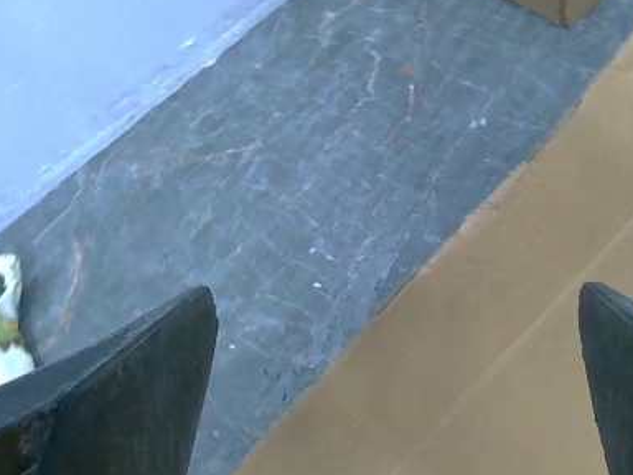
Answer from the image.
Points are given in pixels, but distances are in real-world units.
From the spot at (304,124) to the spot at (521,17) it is 18.8 cm.
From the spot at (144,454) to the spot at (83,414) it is 2.3 cm.
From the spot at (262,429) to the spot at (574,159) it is 30.1 cm.
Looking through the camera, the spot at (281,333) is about 45.1 cm away.
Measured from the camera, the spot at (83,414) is 9.3 cm away.
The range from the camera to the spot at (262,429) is 43.3 cm.
